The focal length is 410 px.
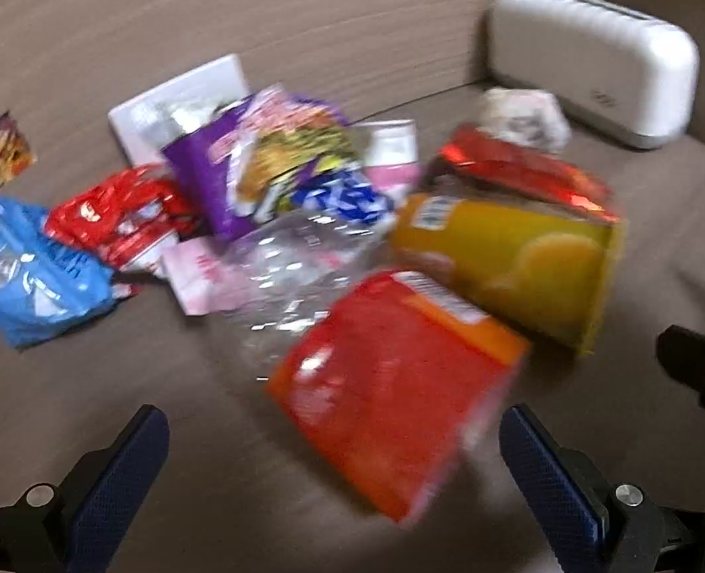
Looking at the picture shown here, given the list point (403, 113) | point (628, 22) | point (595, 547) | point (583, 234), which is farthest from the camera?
point (403, 113)

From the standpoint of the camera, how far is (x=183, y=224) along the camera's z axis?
19.0 centimetres

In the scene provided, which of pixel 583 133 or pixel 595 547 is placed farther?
pixel 583 133

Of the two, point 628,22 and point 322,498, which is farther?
point 628,22

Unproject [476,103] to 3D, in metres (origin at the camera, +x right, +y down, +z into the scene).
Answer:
(0.102, -0.149, 0.302)

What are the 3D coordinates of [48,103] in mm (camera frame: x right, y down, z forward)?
(-176, -110, 176)

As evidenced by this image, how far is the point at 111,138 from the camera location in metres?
0.21

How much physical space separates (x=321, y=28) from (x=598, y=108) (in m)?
0.20

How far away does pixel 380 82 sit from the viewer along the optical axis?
0.948 feet

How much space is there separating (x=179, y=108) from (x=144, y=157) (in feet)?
0.12

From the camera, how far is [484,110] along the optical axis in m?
0.23

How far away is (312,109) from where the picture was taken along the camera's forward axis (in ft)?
0.63

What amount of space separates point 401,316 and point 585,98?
0.818ft

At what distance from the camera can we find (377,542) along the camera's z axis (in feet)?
0.38

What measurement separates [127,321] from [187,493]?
106mm

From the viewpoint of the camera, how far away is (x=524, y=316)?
13.9 cm

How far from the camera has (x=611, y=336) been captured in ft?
0.49

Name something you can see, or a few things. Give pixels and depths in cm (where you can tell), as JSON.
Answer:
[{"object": "red-orange snack bag", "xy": [395, 387], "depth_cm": 10.9}, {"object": "clear plastic wrapper", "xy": [290, 267]}, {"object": "blue bag", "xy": [29, 280], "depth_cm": 16.2}]
